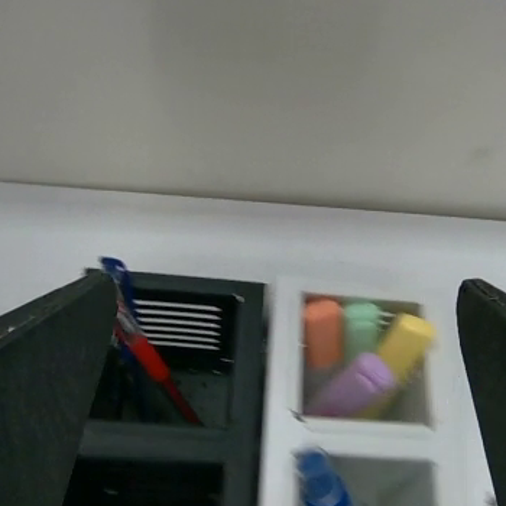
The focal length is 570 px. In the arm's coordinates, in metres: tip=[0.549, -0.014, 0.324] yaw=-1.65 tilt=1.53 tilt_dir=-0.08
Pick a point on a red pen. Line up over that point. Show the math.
Red pen: pixel (151, 366)
Going straight down, the gripper lands at: (237, 457)
Offset right in the image ≈ -0.052 m
Offset up in the image ≈ 0.054 m
Image right, in the arm's axes = (cos(yaw), sin(yaw)) = (cos(-1.65), sin(-1.65)) = (-0.079, -0.997)
Image up, in the arm's axes = (-sin(yaw), cos(yaw)) = (0.997, -0.079)
Move = offset right * image right + offset up * image up = -0.052 * (-0.079, -0.997) + 0.054 * (0.997, -0.079) = (0.058, 0.048) m
Target = tip + move = (0.549, -0.014) + (0.058, 0.048) = (0.607, 0.034) m
Distance to move = sqrt(0.058^2 + 0.048^2) = 0.075 m
Lined up before moving (within 0.02 m)? 0.075 >= 0.02, so no
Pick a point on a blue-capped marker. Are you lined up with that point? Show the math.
Blue-capped marker: pixel (321, 496)
Going straight down, the gripper lands at: (237, 457)
Offset right in the image ≈ 0.043 m
Offset up in the image ≈ -0.016 m
Image right, in the arm's axes = (cos(yaw), sin(yaw)) = (cos(-1.65), sin(-1.65)) = (-0.079, -0.997)
Image up, in the arm's axes = (-sin(yaw), cos(yaw)) = (0.997, -0.079)
Move = offset right * image right + offset up * image up = 0.043 * (-0.079, -0.997) + (-0.016) * (0.997, -0.079) = (-0.019, -0.042) m
Target = tip + move = (0.549, -0.014) + (-0.019, -0.042) = (0.530, -0.056) m
Distance to move = sqrt((-0.019)^2 + (-0.042)^2) = 0.046 m
Lined up (within 0.02 m)? 0.046 >= 0.02, so no
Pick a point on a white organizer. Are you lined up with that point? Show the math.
White organizer: pixel (278, 417)
Going straight down, the gripper lands at: (237, 457)
Offset right in the image ≈ 0.019 m
Offset up in the image ≈ 0.021 m
Image right, in the arm's axes = (cos(yaw), sin(yaw)) = (cos(-1.65), sin(-1.65)) = (-0.079, -0.997)
Image up, in the arm's axes = (-sin(yaw), cos(yaw)) = (0.997, -0.079)
Move = offset right * image right + offset up * image up = 0.019 * (-0.079, -0.997) + 0.021 * (0.997, -0.079) = (0.019, -0.021) m
Target = tip + move = (0.549, -0.014) + (0.019, -0.021) = (0.568, -0.035) m
Distance to move = sqrt(0.019^2 + (-0.021)^2) = 0.028 m
Lined up (within 0.02 m)? 0.028 >= 0.02, so no
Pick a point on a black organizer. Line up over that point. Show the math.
Black organizer: pixel (172, 291)
Going straight down, the gripper lands at: (237, 457)
Offset right in the image ≈ -0.044 m
Offset up in the image ≈ 0.090 m
Image right, in the arm's axes = (cos(yaw), sin(yaw)) = (cos(-1.65), sin(-1.65)) = (-0.079, -0.997)
Image up, in the arm's axes = (-sin(yaw), cos(yaw)) = (0.997, -0.079)
Move = offset right * image right + offset up * image up = -0.044 * (-0.079, -0.997) + 0.090 * (0.997, -0.079) = (0.093, 0.037) m
Target = tip + move = (0.549, -0.014) + (0.093, 0.037) = (0.642, 0.023) m
Distance to move = sqrt(0.093^2 + 0.037^2) = 0.100 m
Lined up before moving (within 0.02 m)? 0.100 >= 0.02, so no
